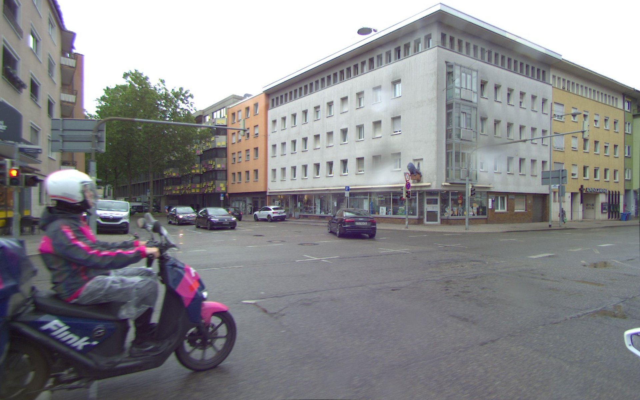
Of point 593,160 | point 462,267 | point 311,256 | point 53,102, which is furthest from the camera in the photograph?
point 593,160

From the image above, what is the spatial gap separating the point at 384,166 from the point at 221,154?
30.8 meters

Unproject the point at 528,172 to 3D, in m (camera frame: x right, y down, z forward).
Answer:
(19.55, -2.76, 31.15)

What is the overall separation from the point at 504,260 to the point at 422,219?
62.0ft

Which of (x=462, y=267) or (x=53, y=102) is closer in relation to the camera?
(x=462, y=267)

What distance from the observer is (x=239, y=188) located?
152 feet

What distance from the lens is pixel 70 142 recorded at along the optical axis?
562 inches

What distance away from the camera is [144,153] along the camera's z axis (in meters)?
49.9

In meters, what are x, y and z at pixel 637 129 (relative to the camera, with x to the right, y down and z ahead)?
(40.50, -9.02, 42.20)

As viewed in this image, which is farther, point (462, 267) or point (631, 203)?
point (631, 203)

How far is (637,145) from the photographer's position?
138 ft

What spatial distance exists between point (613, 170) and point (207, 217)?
4794 centimetres

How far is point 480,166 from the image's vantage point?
28161 mm

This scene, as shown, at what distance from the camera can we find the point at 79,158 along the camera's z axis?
31.0 meters

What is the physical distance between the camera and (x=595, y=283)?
6.11 meters

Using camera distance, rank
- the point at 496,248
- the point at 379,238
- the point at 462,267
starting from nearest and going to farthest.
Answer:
the point at 462,267, the point at 496,248, the point at 379,238

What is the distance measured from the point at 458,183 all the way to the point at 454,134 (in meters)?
3.74

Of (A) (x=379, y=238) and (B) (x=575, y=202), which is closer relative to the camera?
(A) (x=379, y=238)

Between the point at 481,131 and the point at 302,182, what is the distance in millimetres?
18327

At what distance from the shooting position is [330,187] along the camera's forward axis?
33.1m

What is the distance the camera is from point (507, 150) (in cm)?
2939

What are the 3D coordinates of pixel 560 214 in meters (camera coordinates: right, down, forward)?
(22.37, 1.12, 30.85)

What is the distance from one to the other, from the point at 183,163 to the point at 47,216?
156 feet
